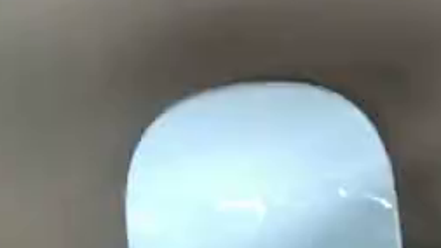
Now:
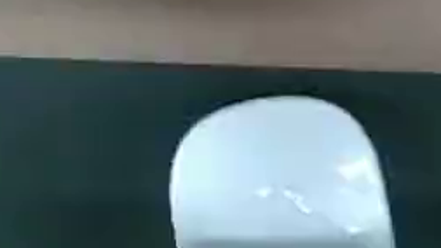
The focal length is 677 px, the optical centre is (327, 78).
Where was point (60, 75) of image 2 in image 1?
out of view
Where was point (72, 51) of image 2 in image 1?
out of view
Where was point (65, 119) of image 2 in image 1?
out of view
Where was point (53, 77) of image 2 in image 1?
out of view
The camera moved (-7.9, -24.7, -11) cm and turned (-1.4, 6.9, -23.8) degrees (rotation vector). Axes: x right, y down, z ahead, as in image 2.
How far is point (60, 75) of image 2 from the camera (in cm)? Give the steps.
Same point in image 1: out of view, so can't triangulate
Estimated depth ≈ 19.0 cm
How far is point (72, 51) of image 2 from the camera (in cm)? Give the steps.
Same point in image 1: out of view, so can't triangulate
Estimated depth ≈ 18.9 cm
